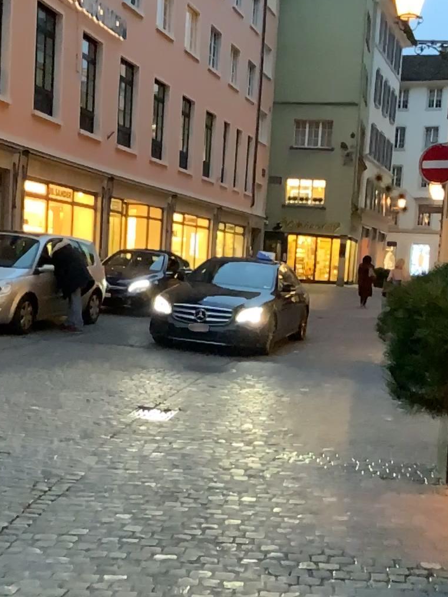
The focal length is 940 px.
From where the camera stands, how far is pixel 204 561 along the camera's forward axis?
4.14 meters

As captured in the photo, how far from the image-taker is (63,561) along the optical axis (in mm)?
4040

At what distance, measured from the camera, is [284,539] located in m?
4.52

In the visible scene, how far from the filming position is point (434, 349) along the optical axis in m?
3.53

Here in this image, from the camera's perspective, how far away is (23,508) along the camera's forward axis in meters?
4.83

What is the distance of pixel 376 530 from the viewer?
471cm
